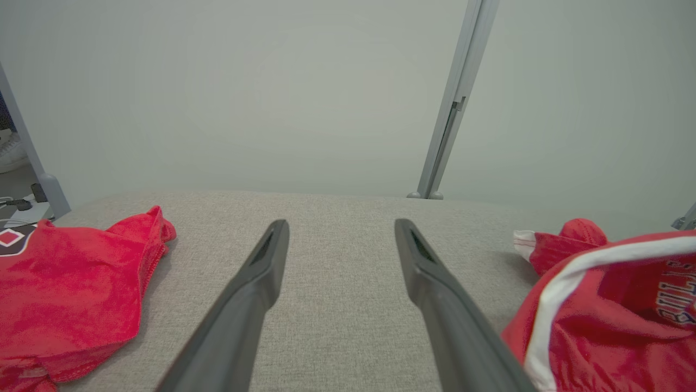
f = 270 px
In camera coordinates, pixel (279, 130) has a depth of 0.632 metres.
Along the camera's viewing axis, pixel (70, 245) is 0.199 metres out.
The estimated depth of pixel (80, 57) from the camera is 0.504 metres.
